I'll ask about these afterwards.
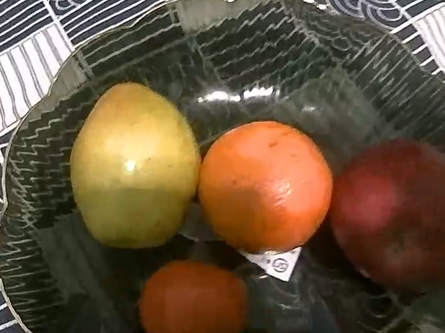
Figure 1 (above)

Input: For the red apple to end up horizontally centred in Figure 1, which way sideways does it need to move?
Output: left
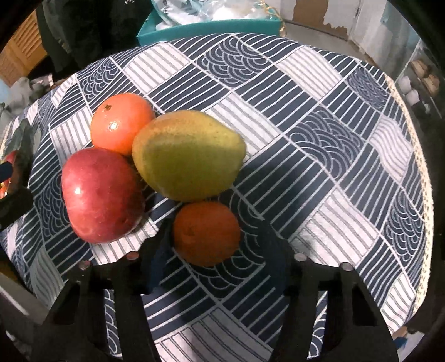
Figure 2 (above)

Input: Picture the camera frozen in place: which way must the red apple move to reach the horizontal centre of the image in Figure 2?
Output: right
